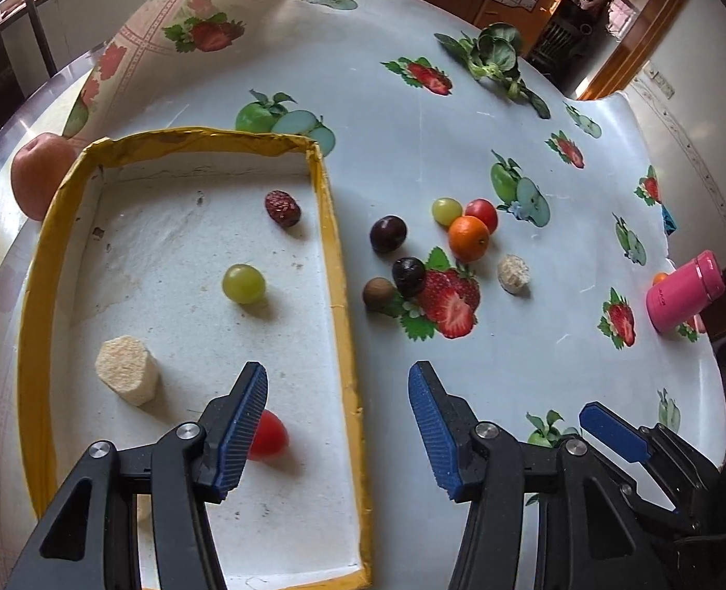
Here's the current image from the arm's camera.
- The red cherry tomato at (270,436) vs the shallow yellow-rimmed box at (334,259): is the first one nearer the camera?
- yes
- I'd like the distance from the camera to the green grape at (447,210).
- 0.251 m
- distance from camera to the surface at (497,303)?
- 0.251 m
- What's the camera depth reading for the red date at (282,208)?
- 0.205 m
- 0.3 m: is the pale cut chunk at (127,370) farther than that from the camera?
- no
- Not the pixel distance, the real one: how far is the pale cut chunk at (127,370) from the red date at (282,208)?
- 0.141 m
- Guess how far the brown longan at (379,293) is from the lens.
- 0.204 m
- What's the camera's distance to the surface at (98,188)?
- 0.177 m
